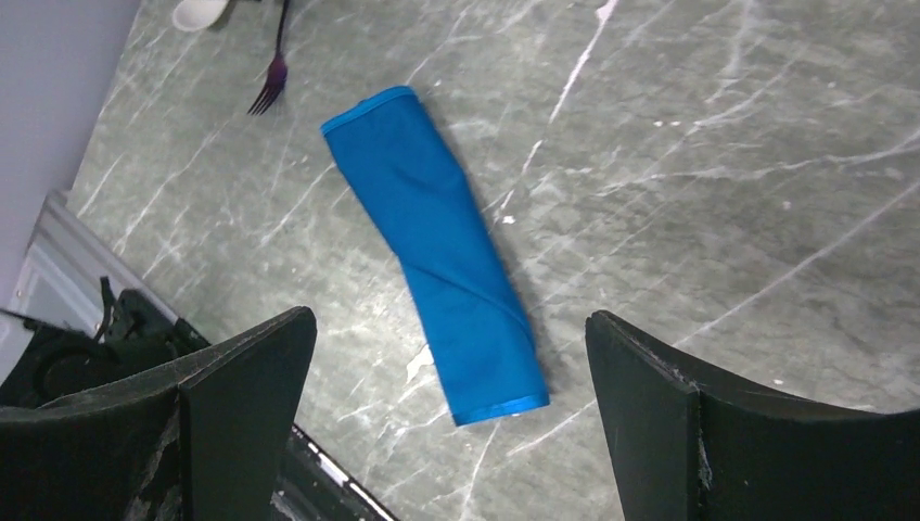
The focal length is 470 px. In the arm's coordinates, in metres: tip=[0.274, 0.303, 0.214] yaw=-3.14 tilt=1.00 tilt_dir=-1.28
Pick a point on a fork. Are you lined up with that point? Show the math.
Fork: at (276, 76)
Where the gripper would land if lowered vertically: (577, 302)
Gap right in the image ≈ -0.277 m
Gap up in the image ≈ 0.209 m
Image right, in the arm's axes = (cos(yaw), sin(yaw)) = (cos(-3.14), sin(-3.14)) = (-1.000, -0.002)
Image up, in the arm's axes = (-sin(yaw), cos(yaw)) = (0.002, -1.000)
Move = gap right · image right + gap up · image up = -0.277 · (-1.000, -0.002) + 0.209 · (0.002, -1.000) = (0.277, -0.208) m
Goal = tip + move = (0.274, 0.303) + (0.277, -0.208) = (0.551, 0.095) m
Length of the move = √(0.277² + (-0.208)²) = 0.346 m
Lined up (within 0.02 m)? 0.346 ≥ 0.02, so no
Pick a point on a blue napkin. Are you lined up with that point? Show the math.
Blue napkin: at (400, 168)
Where the gripper would land if lowered vertically: (577, 302)
Gap right in the image ≈ -0.129 m
Gap up in the image ≈ 0.102 m
Image right, in the arm's axes = (cos(yaw), sin(yaw)) = (cos(-3.14), sin(-3.14)) = (-1.000, -0.002)
Image up, in the arm's axes = (-sin(yaw), cos(yaw)) = (0.002, -1.000)
Move = gap right · image right + gap up · image up = -0.129 · (-1.000, -0.002) + 0.102 · (0.002, -1.000) = (0.129, -0.102) m
Goal = tip + move = (0.274, 0.303) + (0.129, -0.102) = (0.403, 0.201) m
Length of the move = √(0.129² + (-0.102)²) = 0.164 m
Lined up (within 0.02 m)? 0.164 ≥ 0.02, so no
